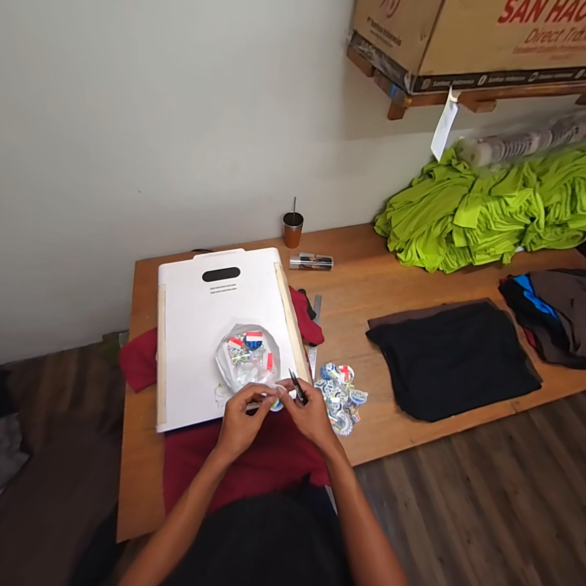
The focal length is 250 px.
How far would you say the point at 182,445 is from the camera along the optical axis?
0.679 meters

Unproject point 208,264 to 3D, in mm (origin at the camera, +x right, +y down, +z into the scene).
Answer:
(-286, -95, 838)

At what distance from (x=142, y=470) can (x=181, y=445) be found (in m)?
0.145

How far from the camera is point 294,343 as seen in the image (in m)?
0.729

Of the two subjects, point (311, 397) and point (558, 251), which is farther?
point (558, 251)

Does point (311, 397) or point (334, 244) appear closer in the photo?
point (311, 397)

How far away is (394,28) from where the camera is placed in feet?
1.493

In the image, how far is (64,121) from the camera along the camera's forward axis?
983mm

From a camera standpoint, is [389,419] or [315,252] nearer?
[389,419]

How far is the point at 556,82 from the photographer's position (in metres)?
0.509

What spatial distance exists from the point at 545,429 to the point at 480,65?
2245mm

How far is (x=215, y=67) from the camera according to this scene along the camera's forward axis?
2.186 feet

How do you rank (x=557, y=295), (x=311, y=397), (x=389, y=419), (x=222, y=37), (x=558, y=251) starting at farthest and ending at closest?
(x=558, y=251), (x=557, y=295), (x=389, y=419), (x=222, y=37), (x=311, y=397)

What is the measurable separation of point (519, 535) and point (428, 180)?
1936mm

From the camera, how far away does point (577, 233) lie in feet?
3.591

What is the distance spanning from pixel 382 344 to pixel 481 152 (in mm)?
759

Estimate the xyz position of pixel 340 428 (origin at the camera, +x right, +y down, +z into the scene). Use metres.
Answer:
(0.152, 0.429, 0.785)

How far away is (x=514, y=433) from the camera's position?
5.268 feet

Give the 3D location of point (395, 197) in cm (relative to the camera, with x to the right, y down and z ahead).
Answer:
(43.9, -41.2, 106.2)

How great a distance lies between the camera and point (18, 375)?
160.6 cm

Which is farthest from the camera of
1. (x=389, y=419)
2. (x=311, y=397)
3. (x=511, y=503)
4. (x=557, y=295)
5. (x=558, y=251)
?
(x=511, y=503)

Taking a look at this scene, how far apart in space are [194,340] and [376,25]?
83.1cm

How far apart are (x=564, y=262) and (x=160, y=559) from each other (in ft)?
5.486
